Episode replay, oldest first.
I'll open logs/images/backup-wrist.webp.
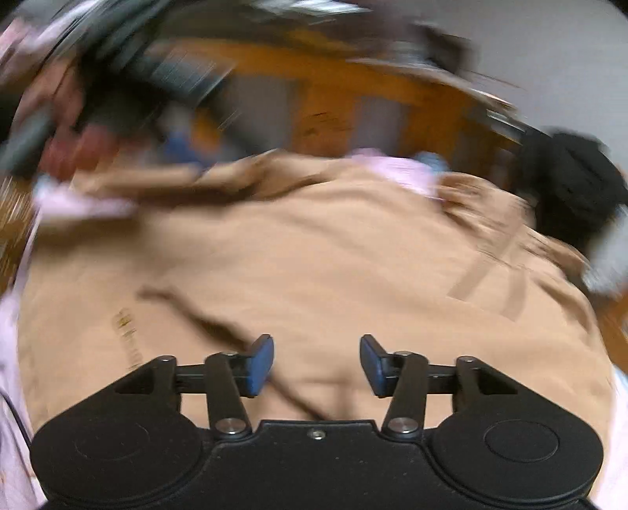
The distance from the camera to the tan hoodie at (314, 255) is 31 cm.
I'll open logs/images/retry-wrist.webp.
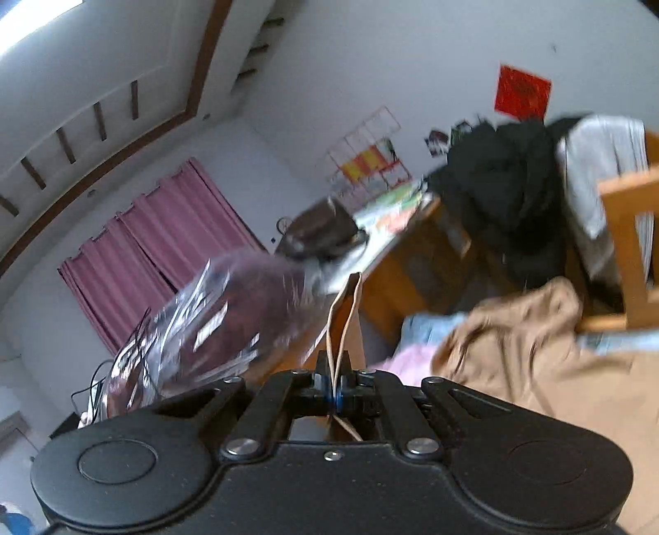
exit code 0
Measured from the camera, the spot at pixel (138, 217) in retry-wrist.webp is 254 cm away.
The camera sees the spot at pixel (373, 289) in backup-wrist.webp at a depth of 30 cm.
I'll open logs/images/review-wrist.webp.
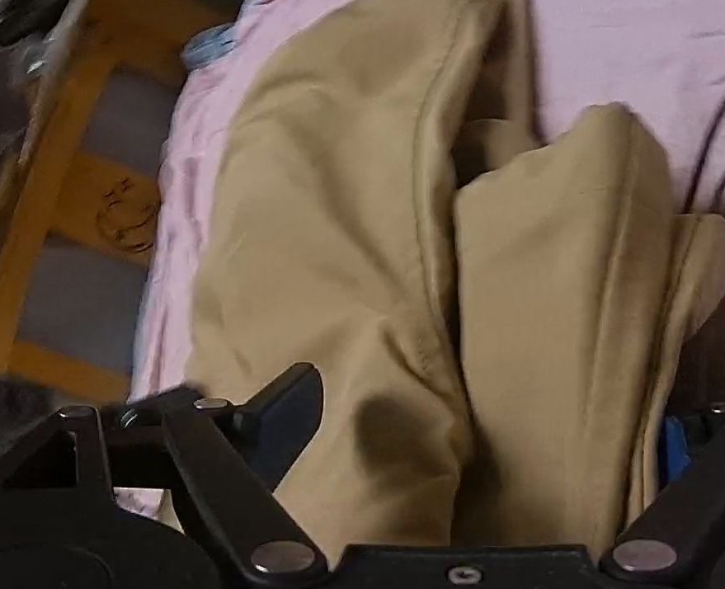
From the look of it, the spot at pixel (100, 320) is 77 cm from the camera.
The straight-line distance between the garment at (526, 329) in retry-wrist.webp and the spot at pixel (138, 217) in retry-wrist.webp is 317 cm.
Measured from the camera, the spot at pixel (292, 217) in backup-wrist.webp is 34 cm away.
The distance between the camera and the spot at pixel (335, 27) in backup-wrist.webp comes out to 35 cm.
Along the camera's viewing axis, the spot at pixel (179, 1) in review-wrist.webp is 80 cm out.
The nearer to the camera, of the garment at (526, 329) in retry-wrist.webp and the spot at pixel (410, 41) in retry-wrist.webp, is the garment at (526, 329) in retry-wrist.webp.
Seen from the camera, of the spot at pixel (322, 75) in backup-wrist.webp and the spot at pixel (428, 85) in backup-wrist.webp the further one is the spot at pixel (428, 85) in backup-wrist.webp.
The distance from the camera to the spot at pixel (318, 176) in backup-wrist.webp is 42 cm.
